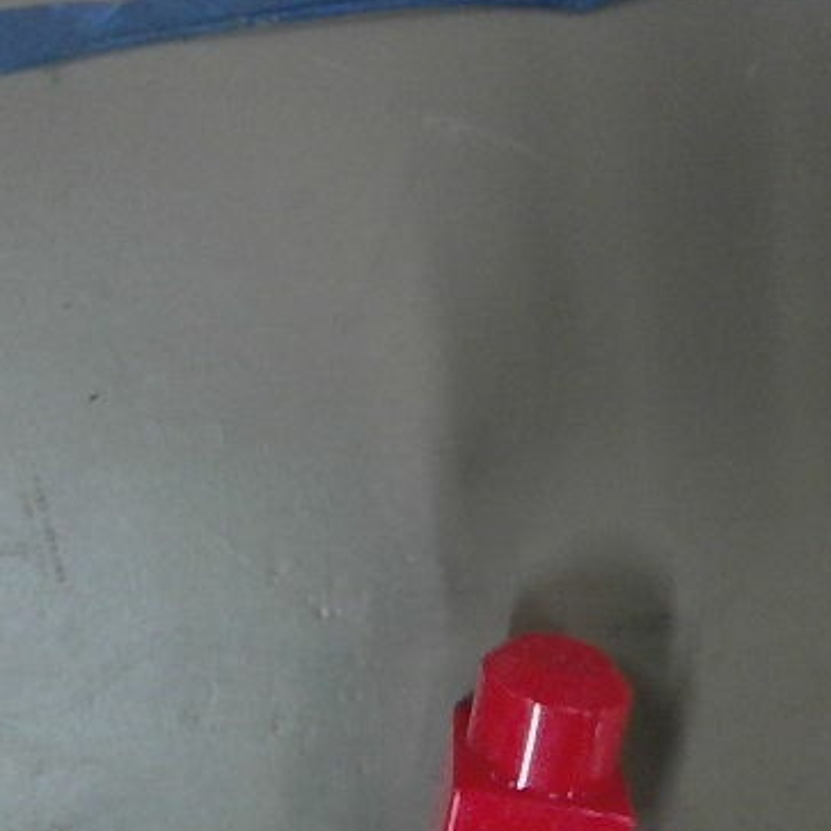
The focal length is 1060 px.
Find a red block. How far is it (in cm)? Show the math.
Position in the image: (539, 820)
Opposite edges: (450, 798), (634, 828)
Size in pixels = √((634 - 450)² + (828 - 798)²) = 186 px
Actual size ≈ 3.1 cm
Distance = focal length × actual size / size in pixels = 1060 × 3.1 / 186 = 17.7 cm
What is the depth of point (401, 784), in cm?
20.9
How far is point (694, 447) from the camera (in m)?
0.19
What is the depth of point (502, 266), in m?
0.18
